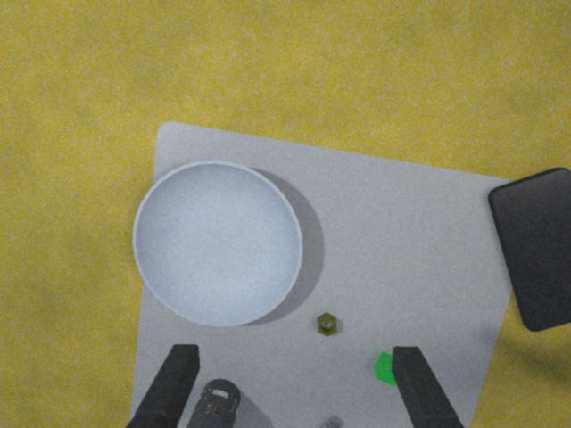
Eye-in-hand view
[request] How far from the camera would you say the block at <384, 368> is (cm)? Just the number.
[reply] 36.7
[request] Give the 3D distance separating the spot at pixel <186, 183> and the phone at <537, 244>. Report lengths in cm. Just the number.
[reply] 32.8
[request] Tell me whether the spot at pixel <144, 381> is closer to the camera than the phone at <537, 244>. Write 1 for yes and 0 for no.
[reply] 0
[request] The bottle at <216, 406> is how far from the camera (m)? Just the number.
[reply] 0.364
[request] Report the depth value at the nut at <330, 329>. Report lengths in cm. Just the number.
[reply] 37.9
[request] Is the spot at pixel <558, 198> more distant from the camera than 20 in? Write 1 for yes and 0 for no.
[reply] 0
